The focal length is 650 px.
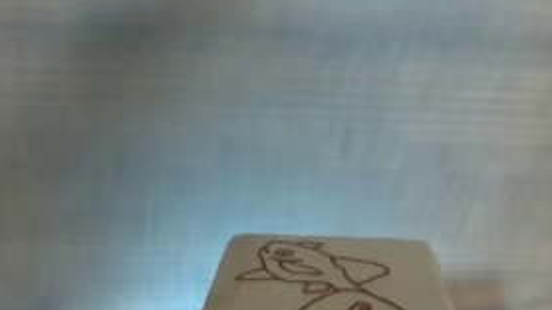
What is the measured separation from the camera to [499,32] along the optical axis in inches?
7.36

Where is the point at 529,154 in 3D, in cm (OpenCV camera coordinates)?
(8.1, 0.0, 20.0)

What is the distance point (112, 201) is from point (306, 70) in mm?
72

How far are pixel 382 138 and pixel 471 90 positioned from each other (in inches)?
1.21

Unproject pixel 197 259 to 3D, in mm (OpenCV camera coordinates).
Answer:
(-25, 33, 208)

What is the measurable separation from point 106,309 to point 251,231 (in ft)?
0.178

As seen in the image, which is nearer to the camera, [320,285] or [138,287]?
[320,285]

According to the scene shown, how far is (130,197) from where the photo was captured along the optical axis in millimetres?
200

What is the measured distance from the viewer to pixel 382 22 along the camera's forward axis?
0.606 feet

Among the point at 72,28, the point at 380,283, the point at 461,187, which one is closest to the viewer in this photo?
the point at 380,283

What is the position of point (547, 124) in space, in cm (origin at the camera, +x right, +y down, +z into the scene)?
(8.5, -1.0, 19.7)

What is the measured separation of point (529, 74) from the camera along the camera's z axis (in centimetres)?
19.1

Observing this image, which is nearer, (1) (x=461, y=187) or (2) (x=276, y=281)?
(2) (x=276, y=281)

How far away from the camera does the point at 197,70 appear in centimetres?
18.8

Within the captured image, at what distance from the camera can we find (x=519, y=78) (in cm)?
19.2

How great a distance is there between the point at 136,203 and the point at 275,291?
124 mm

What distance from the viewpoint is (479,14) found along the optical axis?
0.185 m

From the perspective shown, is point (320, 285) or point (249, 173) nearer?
point (320, 285)

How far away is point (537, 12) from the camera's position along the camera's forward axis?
0.185m

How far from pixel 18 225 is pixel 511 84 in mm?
156

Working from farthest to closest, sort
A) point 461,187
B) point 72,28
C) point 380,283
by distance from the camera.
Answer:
point 461,187 > point 72,28 > point 380,283

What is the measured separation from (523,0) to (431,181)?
2.41 inches

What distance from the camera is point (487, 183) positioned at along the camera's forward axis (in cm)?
20.3
